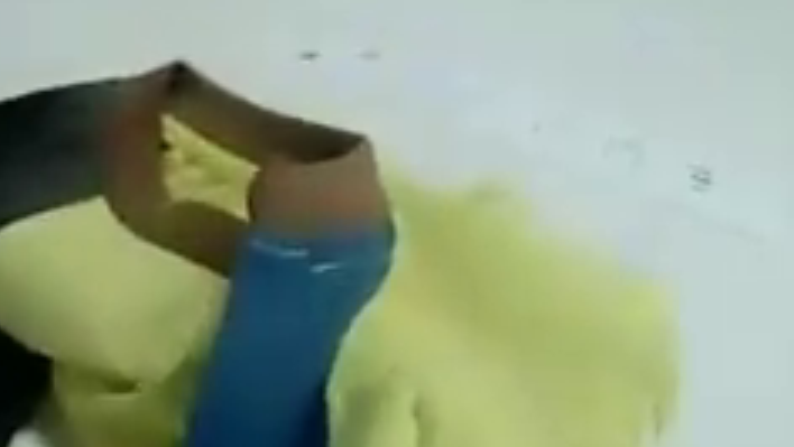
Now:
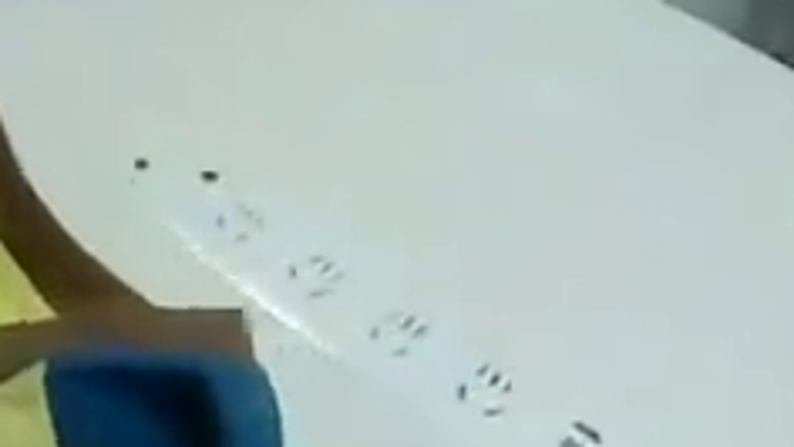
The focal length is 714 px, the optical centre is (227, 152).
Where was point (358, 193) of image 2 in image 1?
[479, 59]
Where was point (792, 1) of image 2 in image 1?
out of view
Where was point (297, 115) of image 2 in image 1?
[408, 21]
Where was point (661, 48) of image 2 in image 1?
out of view
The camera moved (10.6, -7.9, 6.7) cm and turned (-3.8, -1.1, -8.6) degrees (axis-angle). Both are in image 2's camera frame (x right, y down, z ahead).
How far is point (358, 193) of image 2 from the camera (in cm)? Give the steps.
Match in image 1: (479, 59)
Lens distortion: too large to triangulate
Depth by eye ≈ 33.5 cm
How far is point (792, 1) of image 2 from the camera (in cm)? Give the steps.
Match in image 1: out of view, so can't triangulate
Depth by eye ≈ 156.9 cm
